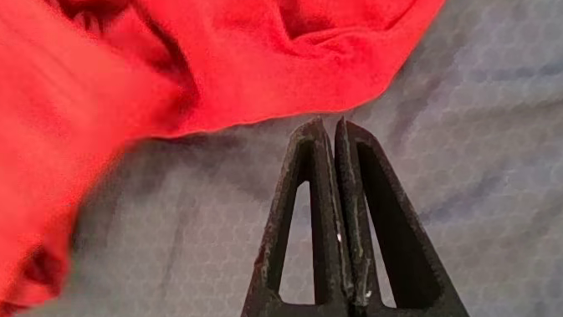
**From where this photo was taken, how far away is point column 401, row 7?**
19 cm

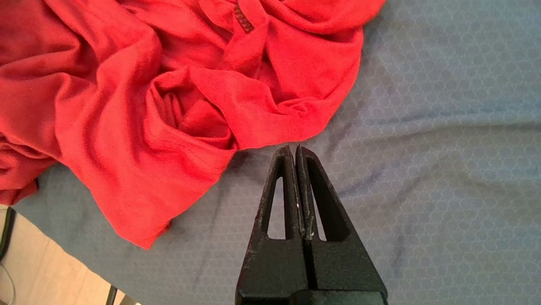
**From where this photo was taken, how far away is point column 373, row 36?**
19 cm

